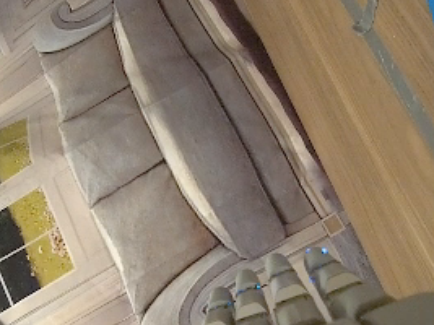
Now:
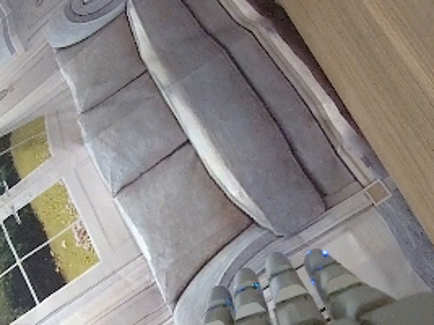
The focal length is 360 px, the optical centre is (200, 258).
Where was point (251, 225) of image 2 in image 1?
[217, 245]
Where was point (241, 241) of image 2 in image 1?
[207, 260]
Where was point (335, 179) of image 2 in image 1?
[296, 209]
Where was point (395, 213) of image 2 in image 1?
[347, 245]
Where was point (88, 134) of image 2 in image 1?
[69, 144]
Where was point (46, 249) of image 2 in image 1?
[22, 253]
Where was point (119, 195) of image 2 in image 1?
[96, 207]
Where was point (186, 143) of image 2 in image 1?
[161, 163]
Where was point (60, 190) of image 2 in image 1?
[39, 197]
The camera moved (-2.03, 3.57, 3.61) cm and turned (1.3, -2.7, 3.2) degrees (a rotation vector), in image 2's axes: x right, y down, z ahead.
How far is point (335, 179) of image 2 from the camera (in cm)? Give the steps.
In image 1: (296, 209)
Lens distortion: small, but non-square pixels can throw off triangulation
Estimated depth: about 49.9 cm
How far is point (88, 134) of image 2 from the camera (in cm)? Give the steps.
In image 1: (69, 144)
Lens distortion: small, but non-square pixels can throw off triangulation
Estimated depth: about 60.7 cm
